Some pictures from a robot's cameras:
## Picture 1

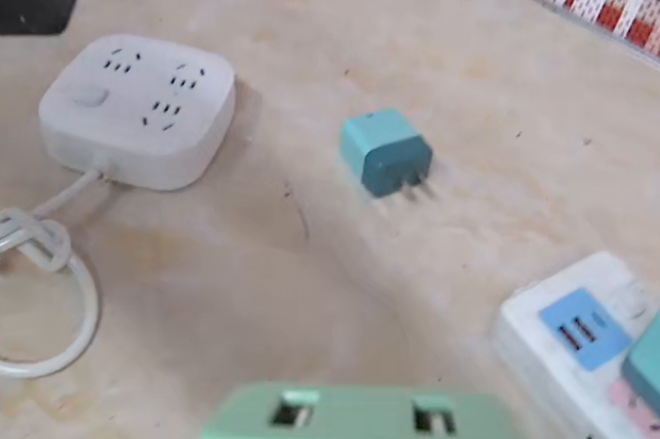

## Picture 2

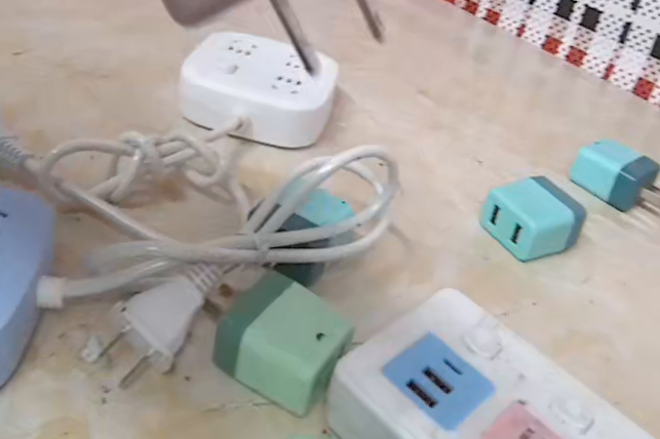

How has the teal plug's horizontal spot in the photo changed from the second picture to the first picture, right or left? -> Left.
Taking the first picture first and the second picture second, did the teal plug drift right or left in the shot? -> Right.
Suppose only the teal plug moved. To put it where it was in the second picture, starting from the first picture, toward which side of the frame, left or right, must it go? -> Right.
